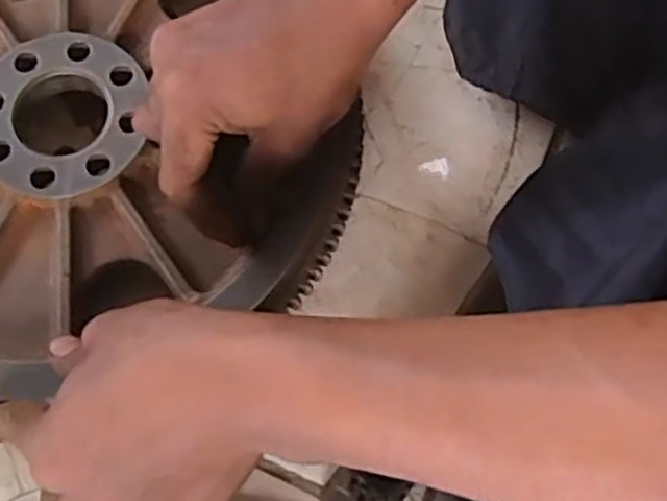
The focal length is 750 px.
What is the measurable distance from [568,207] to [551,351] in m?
0.150

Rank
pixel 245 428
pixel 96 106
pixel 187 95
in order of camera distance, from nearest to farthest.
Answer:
1. pixel 245 428
2. pixel 187 95
3. pixel 96 106

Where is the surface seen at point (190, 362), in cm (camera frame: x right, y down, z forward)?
(-5.1, 3.9, 26.5)

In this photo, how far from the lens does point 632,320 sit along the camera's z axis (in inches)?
9.04

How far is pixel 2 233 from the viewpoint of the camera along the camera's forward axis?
38.1 cm

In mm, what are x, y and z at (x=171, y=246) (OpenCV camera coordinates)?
(-86, -2, 396)

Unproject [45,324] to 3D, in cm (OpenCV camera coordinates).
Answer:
(-14.4, 3.6, 37.0)

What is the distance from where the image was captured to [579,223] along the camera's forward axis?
0.352 metres

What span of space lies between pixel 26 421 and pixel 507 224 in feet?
0.776

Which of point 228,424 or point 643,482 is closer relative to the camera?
point 643,482

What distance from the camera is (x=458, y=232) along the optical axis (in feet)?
1.449

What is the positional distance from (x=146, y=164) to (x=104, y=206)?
0.031 m

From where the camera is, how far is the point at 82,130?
44.3cm

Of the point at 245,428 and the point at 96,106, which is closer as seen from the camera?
the point at 245,428

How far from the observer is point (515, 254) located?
35.9 cm

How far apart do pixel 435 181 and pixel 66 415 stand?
25.3 centimetres

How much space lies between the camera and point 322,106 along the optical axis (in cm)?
33.3

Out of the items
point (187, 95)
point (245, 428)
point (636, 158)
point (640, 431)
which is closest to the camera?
point (640, 431)

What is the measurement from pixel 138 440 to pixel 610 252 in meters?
0.211

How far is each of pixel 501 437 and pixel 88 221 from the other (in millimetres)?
253

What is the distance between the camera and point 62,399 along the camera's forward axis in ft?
0.925

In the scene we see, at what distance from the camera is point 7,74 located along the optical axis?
39.9 cm

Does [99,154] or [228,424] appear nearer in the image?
[228,424]
